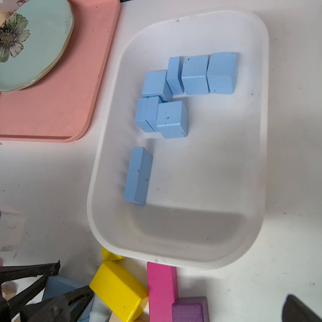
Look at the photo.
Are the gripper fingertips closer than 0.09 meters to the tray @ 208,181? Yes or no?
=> no
